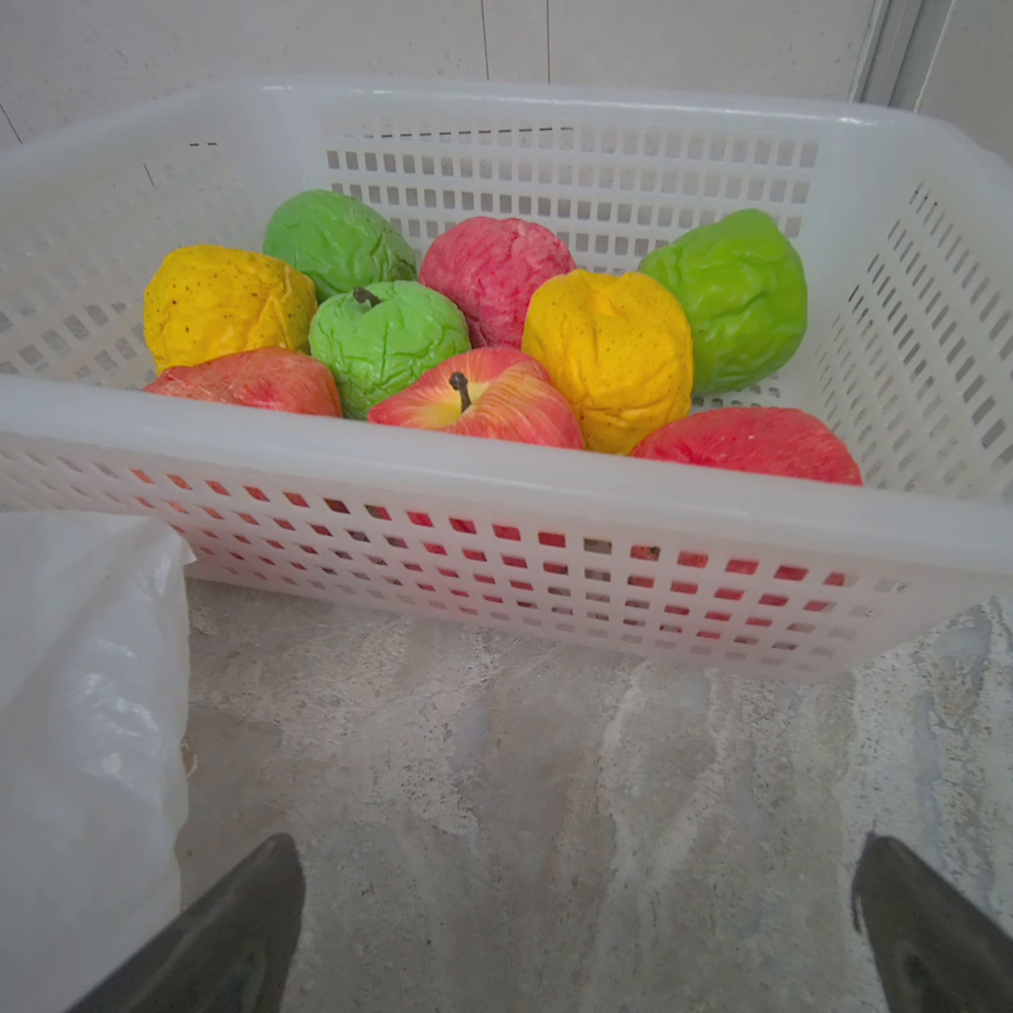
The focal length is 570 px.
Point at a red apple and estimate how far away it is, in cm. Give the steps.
Position in the image: (767, 441)
Edge pixels: (663, 427), (848, 450)
Span in pixels = √((848 - 663)² + (450 - 427)²) = 186 px
Actual span ≈ 5.3 cm
Depth = focal length × actual span / span in pixels = 570 × 5.3 / 186 = 16.2 cm
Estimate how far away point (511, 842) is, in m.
0.16
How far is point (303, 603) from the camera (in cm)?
20.9
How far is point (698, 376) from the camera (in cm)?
25.2
